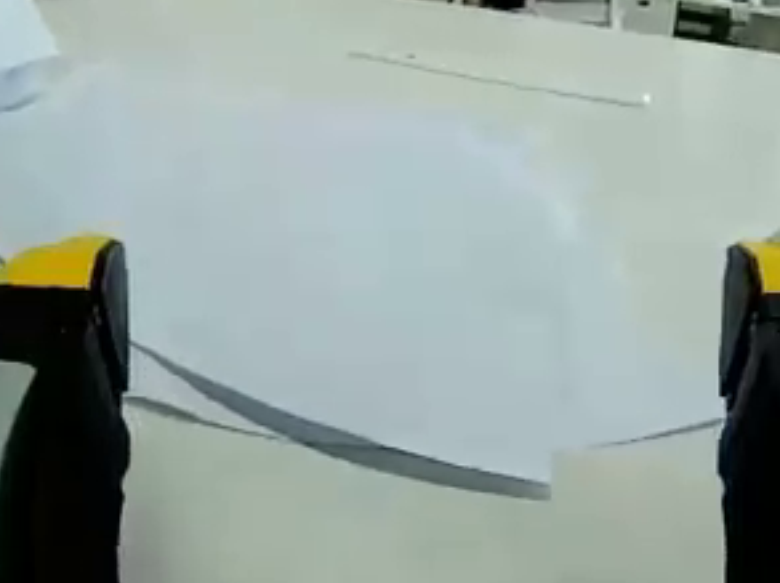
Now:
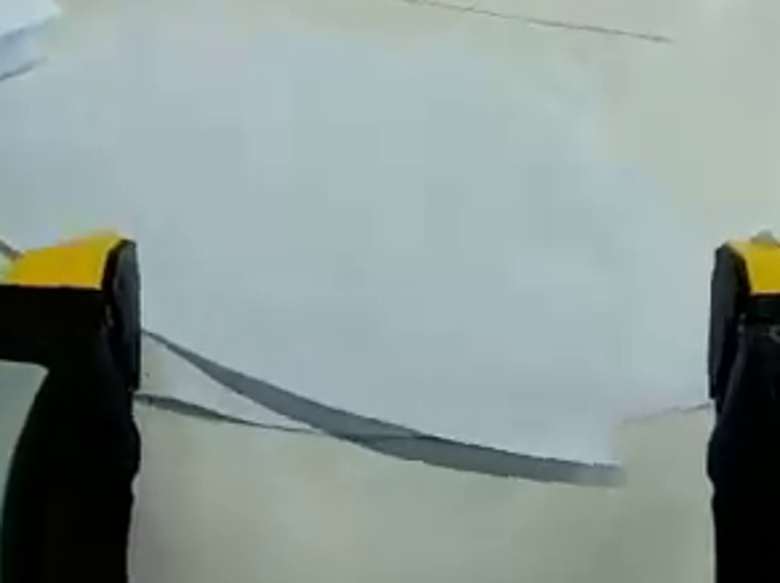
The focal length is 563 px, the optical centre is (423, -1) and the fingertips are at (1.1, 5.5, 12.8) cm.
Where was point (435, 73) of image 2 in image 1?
[421, 130]
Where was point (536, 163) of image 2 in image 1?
[513, 216]
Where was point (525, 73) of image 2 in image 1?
[508, 133]
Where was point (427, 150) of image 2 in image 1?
[410, 200]
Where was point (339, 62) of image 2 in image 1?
[331, 117]
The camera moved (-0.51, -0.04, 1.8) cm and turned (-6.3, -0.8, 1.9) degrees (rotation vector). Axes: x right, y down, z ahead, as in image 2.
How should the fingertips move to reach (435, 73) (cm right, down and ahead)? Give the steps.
Same point in image 1: (421, 130)
Lens distortion: small
With the camera's turn undone = (421, 130) rotated by (6.3, 0.8, -1.9) degrees = (432, 66)
Parallax in y = 66 - 73 = -7 px, too small to triangulate
Estimated depth: about 34.2 cm
Right of the camera = (x - centre x) * depth / focal length = (435 - 423) * 34.2 / 563 = 0.7 cm
Down from the camera = (y - centre y) * depth / focal length = (73 - (-1)) * 34.2 / 563 = 4.5 cm
Offset = (right, down, depth) - fingertips = (0.7, 4.5, 34.2) - (1.1, 5.5, 12.8) = (-0.4, -1.0, 21.4) cm
Would the fingertips close on that exact spot? no
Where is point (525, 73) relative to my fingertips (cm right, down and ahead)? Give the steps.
Same point in image 1: (508, 133)
Lens distortion: small
With the camera's turn undone = (508, 133) rotated by (6.3, 0.8, -1.9) degrees = (518, 66)
Parallax in x = 518 - 525 = -7 px, too small to triangulate
Estimated depth: about 35.8 cm
Right of the camera = (x - centre x) * depth / focal length = (525 - 423) * 35.8 / 563 = 6.5 cm
Down from the camera = (y - centre y) * depth / focal length = (73 - (-1)) * 35.8 / 563 = 4.7 cm
Offset = (right, down, depth) - fingertips = (6.5, 4.7, 35.8) - (1.1, 5.5, 12.8) = (5.4, -0.8, 23.0) cm
Would the fingertips close on that exact spot? no
